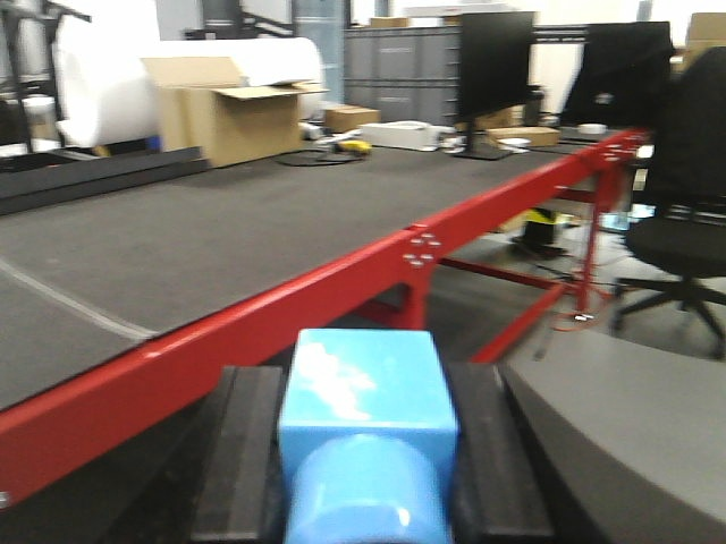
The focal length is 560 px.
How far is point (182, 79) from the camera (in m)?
1.833
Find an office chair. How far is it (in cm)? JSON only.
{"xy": [692, 170], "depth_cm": 228.4}
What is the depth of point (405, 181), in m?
1.560
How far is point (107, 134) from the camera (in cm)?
186.7
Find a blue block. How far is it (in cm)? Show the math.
Location: (365, 401)
Edge pixels: (278, 436), (458, 436)
Apparent size = 458 − 278 = 180 px
Real size ≈ 3.0 cm
Distance from the camera = focal length × real size ÷ apparent size = 560 × 3.0 ÷ 180 = 9.3 cm
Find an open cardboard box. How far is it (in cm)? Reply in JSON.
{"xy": [228, 113], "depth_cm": 172.0}
